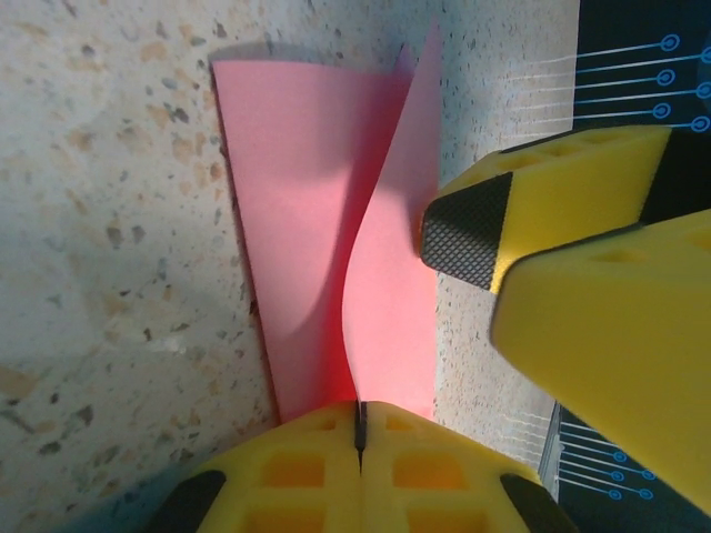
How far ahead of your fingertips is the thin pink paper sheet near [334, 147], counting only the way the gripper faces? 24 millimeters.
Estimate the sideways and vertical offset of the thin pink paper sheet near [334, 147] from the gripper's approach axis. Left 6 millimeters; up 54 millimeters.
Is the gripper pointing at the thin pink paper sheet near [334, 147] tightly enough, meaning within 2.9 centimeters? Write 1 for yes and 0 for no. 0
